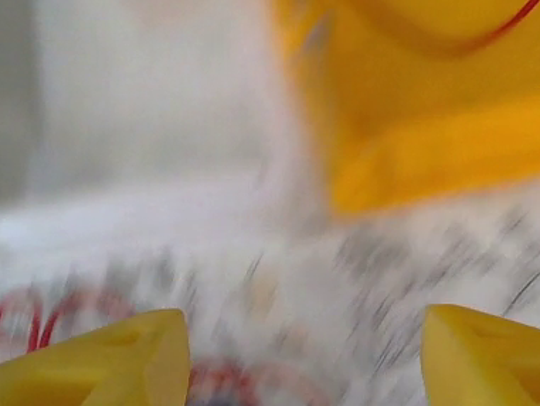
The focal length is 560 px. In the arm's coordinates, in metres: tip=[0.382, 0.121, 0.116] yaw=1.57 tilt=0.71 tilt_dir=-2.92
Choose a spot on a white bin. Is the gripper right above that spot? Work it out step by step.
White bin: at (65, 87)
Spot straight below the gripper: (356, 296)
Gap right in the image ≈ -0.111 m
Gap up in the image ≈ 0.080 m
Image right, in the arm's axes = (cos(yaw), sin(yaw)) = (cos(1.57), sin(1.57)) = (0.001, 1.000)
Image up, in the arm's axes = (-sin(yaw), cos(yaw)) = (-1.000, 0.001)
Move = gap right · image right + gap up · image up = -0.111 · (0.001, 1.000) + 0.080 · (-1.000, 0.001) = (-0.080, -0.111) m
New position = tip + move = (0.382, 0.121) + (-0.080, -0.111) = (0.302, 0.010) m
Length of the move = √((-0.080)² + (-0.111)²) = 0.137 m
Lined up (within 0.02 m)? 0.137 ≥ 0.02, so no
